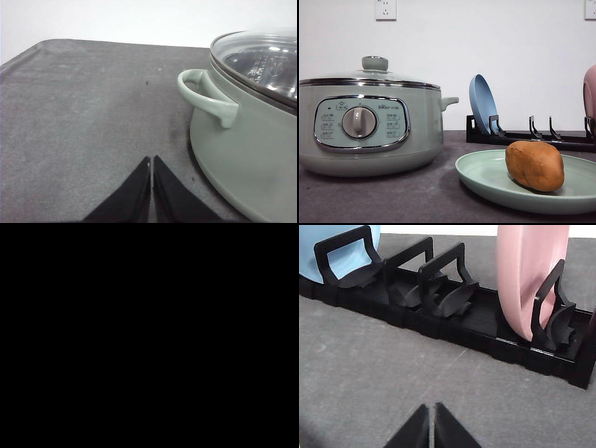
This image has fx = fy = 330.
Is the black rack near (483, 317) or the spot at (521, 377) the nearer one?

The spot at (521, 377) is closer to the camera.

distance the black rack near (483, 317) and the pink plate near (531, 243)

I'd say 10.0 centimetres.

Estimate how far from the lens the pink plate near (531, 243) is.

Estimated at 36.7 centimetres.

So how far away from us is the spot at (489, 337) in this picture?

Looks like 34.0 centimetres.

